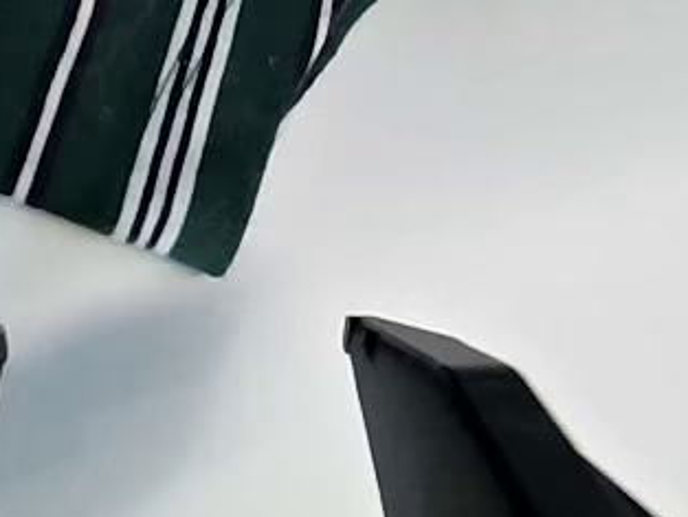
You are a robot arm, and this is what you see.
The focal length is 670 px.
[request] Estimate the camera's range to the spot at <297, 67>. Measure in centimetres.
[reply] Around 12.3 centimetres.
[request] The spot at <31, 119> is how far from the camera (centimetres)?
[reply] Around 9.6 centimetres.
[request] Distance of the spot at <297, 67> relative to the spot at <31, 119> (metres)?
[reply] Around 0.049 metres.
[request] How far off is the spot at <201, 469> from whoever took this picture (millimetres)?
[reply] Around 110 millimetres.
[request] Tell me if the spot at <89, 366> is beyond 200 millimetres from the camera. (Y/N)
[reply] N.
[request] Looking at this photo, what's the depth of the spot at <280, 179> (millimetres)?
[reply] Around 120 millimetres.
